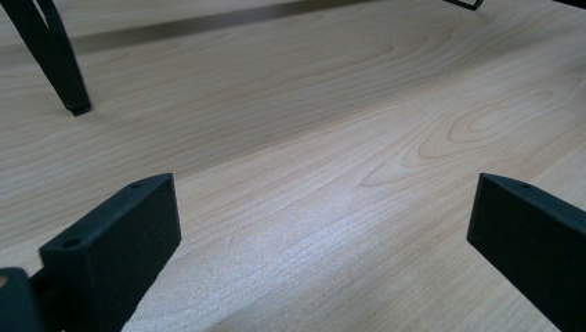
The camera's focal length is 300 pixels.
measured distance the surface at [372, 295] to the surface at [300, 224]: 5.6 centimeters
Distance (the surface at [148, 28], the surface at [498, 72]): 44.6 centimeters
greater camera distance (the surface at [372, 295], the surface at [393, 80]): The surface at [393, 80]
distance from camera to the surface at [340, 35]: 41.4 centimeters
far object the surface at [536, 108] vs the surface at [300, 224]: The surface at [536, 108]
